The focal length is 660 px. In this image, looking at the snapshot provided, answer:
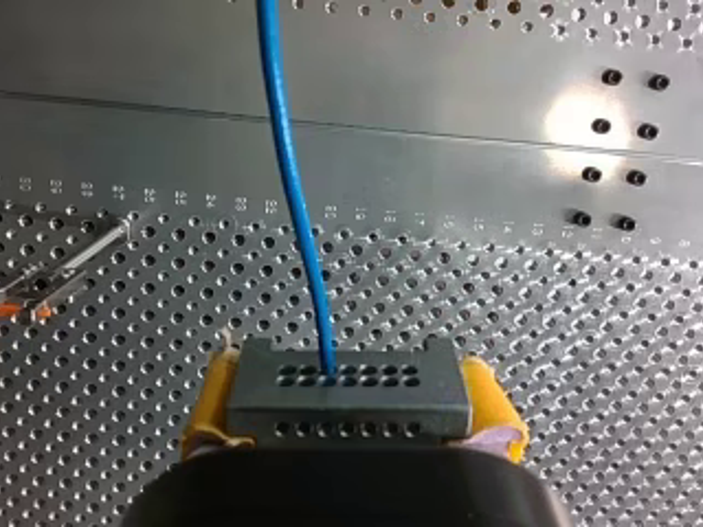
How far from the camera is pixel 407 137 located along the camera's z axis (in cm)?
42.9

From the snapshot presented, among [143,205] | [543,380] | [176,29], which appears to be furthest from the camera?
[543,380]

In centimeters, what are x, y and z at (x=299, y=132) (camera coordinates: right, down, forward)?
(-3.3, -8.4, 42.7)

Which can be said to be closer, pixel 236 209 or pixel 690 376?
pixel 236 209

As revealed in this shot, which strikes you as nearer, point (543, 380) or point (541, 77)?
point (541, 77)

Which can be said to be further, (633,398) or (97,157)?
(633,398)

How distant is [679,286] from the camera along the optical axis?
0.46 metres

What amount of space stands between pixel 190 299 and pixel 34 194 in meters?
0.12

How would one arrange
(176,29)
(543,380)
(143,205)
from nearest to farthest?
(176,29) < (143,205) < (543,380)

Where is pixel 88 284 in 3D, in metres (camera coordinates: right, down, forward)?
(-0.181, 0.014, 0.454)

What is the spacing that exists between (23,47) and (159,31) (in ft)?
0.28

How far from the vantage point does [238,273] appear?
0.45 metres

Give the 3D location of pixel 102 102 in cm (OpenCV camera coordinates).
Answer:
(-15.8, -10.2, 42.1)

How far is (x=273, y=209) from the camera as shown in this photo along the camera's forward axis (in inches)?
17.34

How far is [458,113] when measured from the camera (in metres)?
0.42

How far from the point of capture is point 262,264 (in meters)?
0.45

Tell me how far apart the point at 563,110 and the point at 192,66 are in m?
0.23

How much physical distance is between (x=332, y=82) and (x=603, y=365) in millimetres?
275

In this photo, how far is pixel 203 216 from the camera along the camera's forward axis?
0.44m

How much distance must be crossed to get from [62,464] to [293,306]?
0.21 meters

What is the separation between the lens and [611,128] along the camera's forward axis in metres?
0.43

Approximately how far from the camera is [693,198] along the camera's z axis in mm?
445

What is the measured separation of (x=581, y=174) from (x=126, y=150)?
296mm
